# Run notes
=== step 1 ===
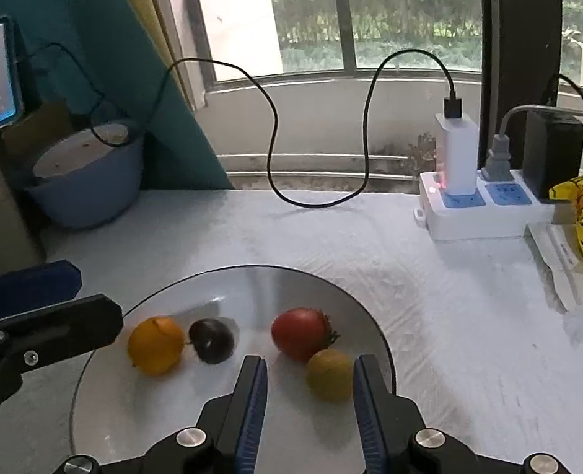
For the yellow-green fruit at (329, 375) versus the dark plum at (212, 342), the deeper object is the dark plum.
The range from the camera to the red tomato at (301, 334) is 20 centimeters.
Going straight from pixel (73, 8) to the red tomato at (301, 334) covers 40 centimeters.
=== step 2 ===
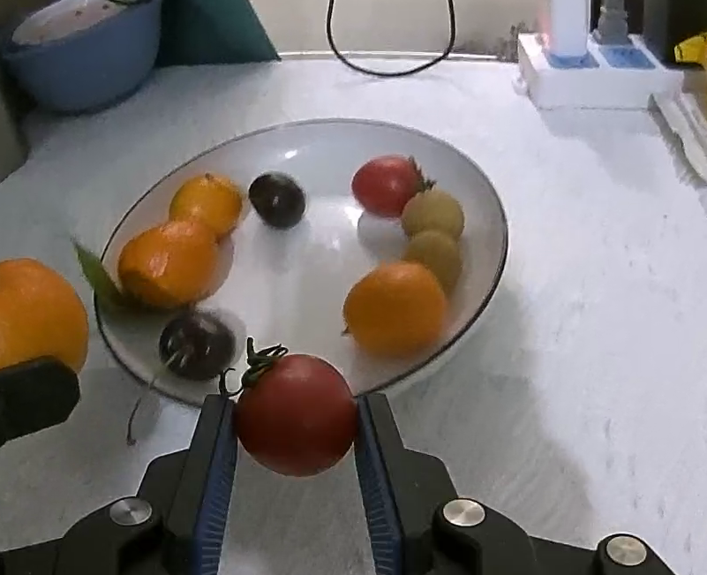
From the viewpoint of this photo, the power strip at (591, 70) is 30 centimeters away.
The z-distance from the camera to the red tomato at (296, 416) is 11 centimeters.
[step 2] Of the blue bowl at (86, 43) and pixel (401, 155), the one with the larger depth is the blue bowl at (86, 43).
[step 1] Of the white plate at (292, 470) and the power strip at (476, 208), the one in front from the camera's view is the white plate.
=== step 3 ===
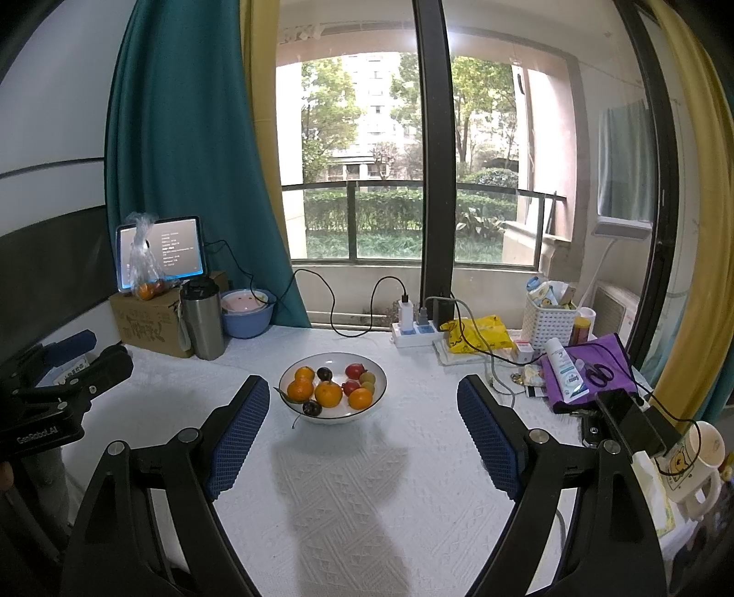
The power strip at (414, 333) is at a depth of 60 centimeters.
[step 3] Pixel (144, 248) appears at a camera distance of 51 centimeters.
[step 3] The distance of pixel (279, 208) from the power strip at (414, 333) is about 40 centimeters.
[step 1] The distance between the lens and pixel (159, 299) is 24 centimeters.
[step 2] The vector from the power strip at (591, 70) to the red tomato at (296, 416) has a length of 30 centimeters.
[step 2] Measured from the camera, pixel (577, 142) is 29 centimeters away.
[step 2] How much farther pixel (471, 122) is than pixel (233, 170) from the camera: 4 centimeters.
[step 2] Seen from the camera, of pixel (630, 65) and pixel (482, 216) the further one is pixel (630, 65).
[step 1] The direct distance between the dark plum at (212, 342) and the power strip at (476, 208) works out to 21 centimeters.
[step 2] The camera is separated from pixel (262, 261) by 25 centimeters.
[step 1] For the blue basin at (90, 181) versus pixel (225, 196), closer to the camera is the blue basin at (90, 181).
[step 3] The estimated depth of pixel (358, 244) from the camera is 215 centimeters.
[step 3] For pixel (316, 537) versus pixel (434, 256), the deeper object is pixel (434, 256).
